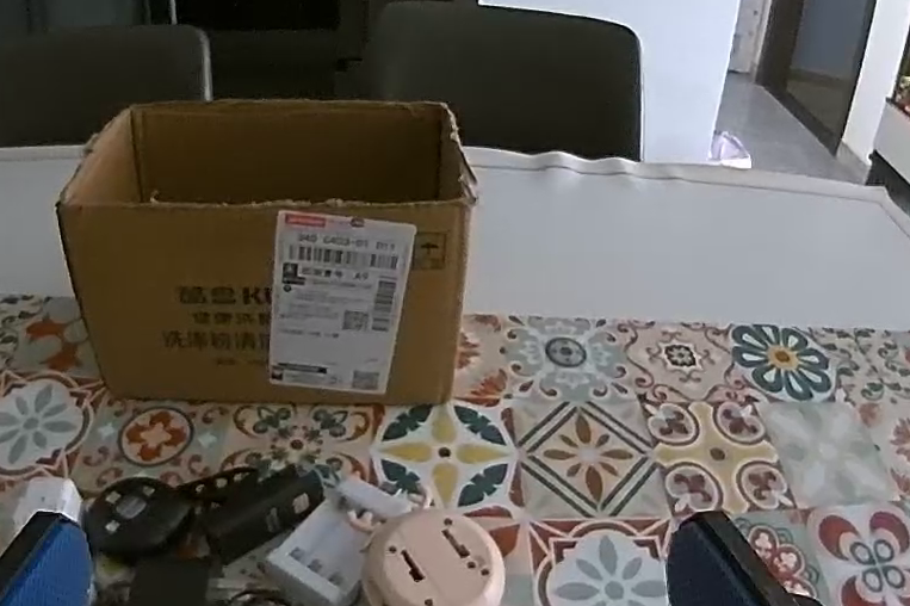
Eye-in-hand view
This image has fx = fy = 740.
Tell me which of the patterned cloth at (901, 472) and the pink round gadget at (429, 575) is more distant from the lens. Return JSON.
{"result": "patterned cloth"}
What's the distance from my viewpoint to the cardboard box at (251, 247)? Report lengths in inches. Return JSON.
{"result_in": 16.0}
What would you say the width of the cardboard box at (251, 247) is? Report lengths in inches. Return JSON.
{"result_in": 9.3}
